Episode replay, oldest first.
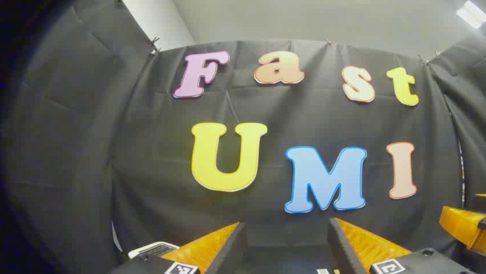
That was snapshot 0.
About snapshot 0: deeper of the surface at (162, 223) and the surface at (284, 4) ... the surface at (284, 4)
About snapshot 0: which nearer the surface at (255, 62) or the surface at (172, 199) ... the surface at (172, 199)
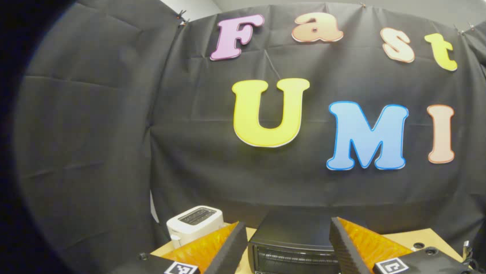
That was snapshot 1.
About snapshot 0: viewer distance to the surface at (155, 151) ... 89 centimetres
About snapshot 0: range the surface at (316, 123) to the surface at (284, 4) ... 210 centimetres
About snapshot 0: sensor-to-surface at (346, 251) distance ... 7 centimetres
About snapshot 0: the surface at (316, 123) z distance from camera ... 80 centimetres
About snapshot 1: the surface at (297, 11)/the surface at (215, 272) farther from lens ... the surface at (297, 11)
